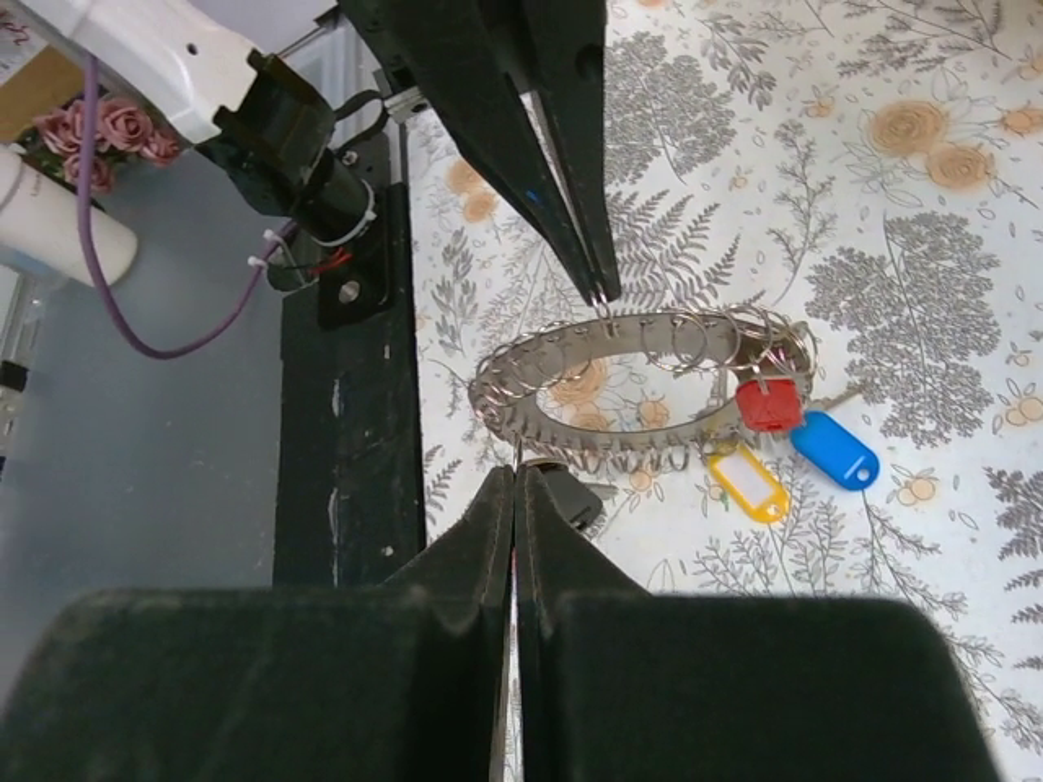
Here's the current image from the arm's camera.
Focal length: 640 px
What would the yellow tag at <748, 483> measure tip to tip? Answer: I'd guess 4.7 cm.
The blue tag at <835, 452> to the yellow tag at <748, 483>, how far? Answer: It's about 4.6 cm.
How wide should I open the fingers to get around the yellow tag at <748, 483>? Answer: Probably around 2.3 cm.
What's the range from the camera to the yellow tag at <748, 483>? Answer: About 33.0 cm from the camera.
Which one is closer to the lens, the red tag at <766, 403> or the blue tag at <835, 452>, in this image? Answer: It looks like the red tag is nearer.
